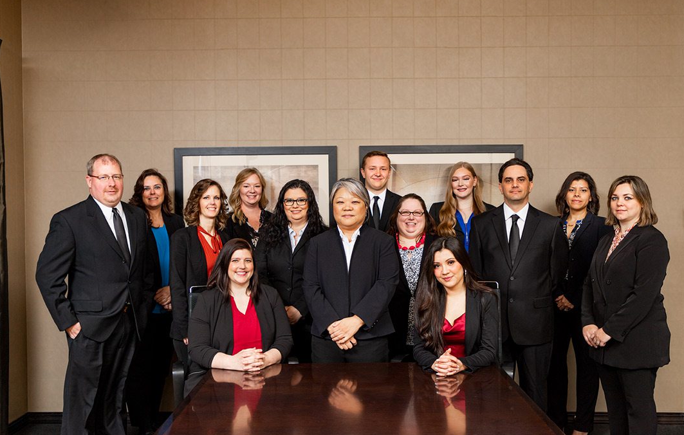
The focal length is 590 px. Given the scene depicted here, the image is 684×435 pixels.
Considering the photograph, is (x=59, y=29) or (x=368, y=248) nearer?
(x=368, y=248)

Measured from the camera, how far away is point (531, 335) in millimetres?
3384

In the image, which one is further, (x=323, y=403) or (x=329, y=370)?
(x=329, y=370)

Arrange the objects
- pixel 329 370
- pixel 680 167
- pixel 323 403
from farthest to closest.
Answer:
1. pixel 680 167
2. pixel 329 370
3. pixel 323 403

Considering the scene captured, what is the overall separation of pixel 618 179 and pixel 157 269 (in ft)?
9.40

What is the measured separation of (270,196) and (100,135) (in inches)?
53.4

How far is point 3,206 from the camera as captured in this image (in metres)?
3.70

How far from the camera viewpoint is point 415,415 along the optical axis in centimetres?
197

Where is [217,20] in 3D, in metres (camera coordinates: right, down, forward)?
(-0.93, -1.47, 4.41)

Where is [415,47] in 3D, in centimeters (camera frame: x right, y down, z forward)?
(55, -126, 440)

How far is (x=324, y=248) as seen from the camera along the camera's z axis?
3197 mm

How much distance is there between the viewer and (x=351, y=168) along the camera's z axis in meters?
4.42

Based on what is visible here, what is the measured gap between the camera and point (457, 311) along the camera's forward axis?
2922 mm

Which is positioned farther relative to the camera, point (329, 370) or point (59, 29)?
point (59, 29)

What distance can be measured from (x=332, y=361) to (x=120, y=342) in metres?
1.25

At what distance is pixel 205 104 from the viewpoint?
4.43 metres

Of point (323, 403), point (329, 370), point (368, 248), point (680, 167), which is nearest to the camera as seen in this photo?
point (323, 403)

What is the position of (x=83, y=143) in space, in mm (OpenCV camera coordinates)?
(-1933, -555, 4437)

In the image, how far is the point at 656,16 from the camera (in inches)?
171

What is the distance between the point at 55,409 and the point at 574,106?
4.47 meters

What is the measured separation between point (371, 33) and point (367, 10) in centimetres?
17

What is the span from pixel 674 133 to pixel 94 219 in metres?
4.02

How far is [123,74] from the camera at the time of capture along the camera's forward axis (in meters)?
4.42
